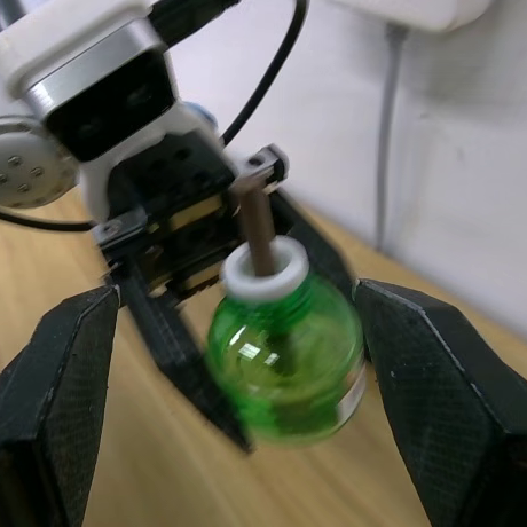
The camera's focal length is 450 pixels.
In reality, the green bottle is 0.039 meters wide.
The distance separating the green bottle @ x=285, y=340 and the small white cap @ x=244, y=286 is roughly 0.017 meters.
